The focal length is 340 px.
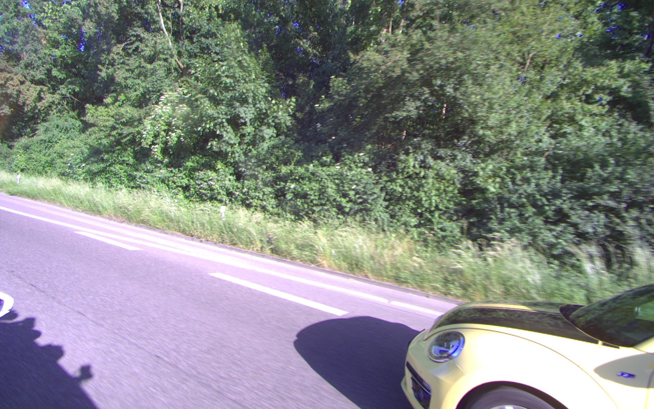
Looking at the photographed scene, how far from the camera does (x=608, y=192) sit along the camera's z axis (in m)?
8.21

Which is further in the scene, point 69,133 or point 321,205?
point 69,133

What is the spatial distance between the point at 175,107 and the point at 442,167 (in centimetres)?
1222

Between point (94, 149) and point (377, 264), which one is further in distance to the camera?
point (94, 149)

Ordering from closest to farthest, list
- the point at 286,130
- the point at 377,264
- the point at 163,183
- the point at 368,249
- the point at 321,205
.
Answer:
the point at 377,264, the point at 368,249, the point at 321,205, the point at 286,130, the point at 163,183

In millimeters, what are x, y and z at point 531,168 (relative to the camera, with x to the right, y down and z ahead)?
(6223, -1334, 10324)

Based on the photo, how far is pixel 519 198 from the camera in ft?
31.7

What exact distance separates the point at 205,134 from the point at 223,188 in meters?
3.38

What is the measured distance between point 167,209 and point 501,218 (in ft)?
38.1

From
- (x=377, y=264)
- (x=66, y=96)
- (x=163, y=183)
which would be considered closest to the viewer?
(x=377, y=264)

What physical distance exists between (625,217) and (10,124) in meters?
43.1

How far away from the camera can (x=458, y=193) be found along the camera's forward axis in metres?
12.1

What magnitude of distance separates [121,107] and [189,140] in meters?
8.48

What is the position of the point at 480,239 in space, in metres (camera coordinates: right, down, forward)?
(4.90, 0.80, 10.83)

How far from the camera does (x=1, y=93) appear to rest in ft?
89.9

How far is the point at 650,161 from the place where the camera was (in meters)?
9.23

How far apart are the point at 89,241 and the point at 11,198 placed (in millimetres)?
15190

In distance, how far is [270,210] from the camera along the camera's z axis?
13678 mm

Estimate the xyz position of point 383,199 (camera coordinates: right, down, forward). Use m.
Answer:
(1.87, -0.46, 11.54)

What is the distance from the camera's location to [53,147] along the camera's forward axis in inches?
1034

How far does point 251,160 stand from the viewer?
14.9 m

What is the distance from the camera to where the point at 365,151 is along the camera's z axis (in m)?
12.2

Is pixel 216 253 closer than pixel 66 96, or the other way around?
pixel 216 253
